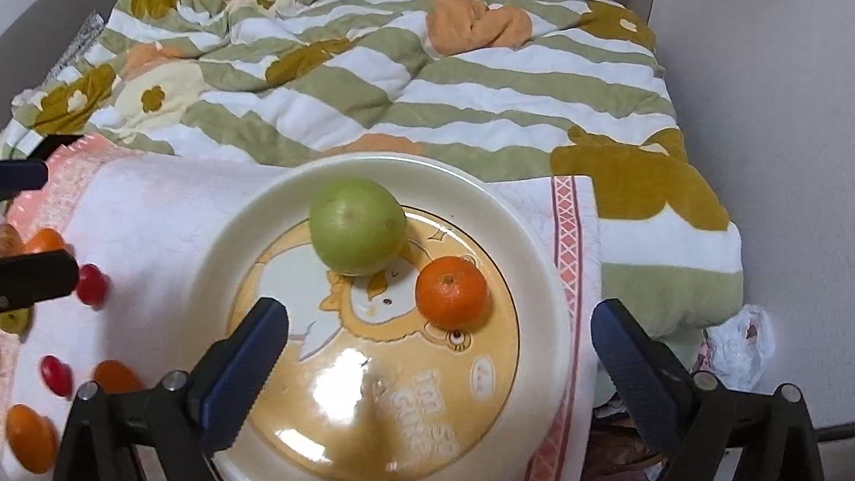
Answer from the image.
How much is the width of the small orange seen at (450, 284)? Spell it out.
Answer: Four centimetres.
Which is farther away in this picture, the cream plate seen at (384, 418) or the striped flowered quilt seen at (499, 74)?
Answer: The striped flowered quilt.
From where this photo was taken, how far away is the small orange seen at (450, 284)? Spell it out.
Answer: Seventeen centimetres.
